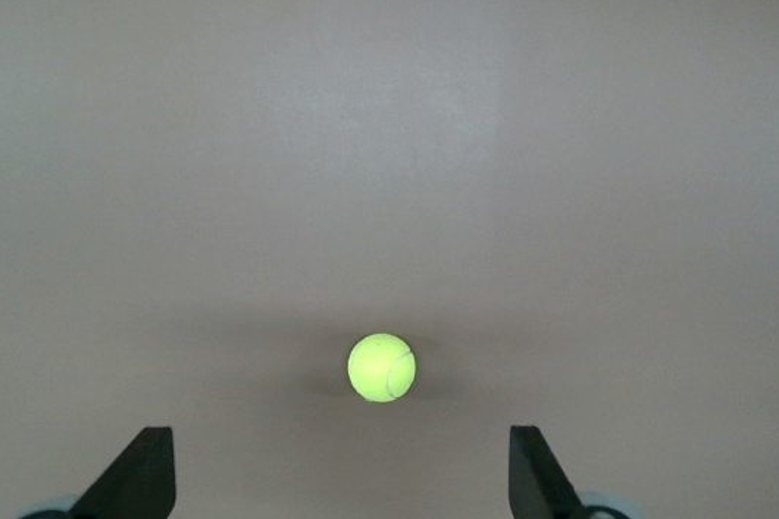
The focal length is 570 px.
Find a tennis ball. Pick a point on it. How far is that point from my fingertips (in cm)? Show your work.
Where the fingertips would meet: at (343, 437), depth ≈ 16.4 cm
Tennis ball: at (382, 369), depth ≈ 52.6 cm
Forward = object depth - fingertip depth = 52.6 - 16.4 = 36.2 cm
Right of the fingertips ≈ 1.4 cm
Down from the fingertips ≈ 7.4 cm
Straight-line distance = √(forward² + right² + down²) = √(36.2² + 1.4² + 7.4²) = 37.0 cm
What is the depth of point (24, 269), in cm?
59.6
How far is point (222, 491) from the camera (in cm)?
60.9
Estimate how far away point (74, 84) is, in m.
0.580
